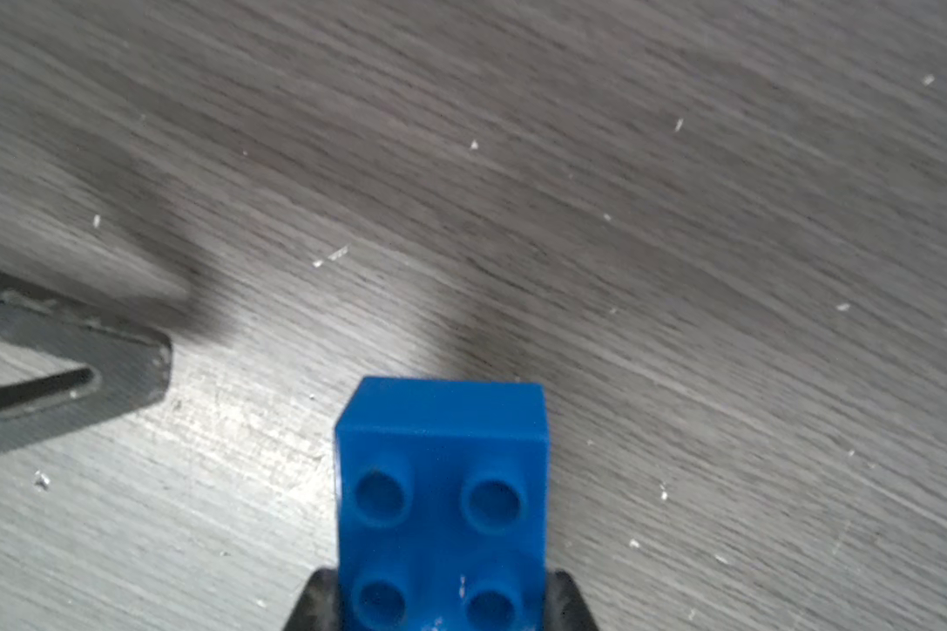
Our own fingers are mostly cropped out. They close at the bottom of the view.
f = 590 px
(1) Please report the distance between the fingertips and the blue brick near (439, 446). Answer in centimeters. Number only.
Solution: 3.3
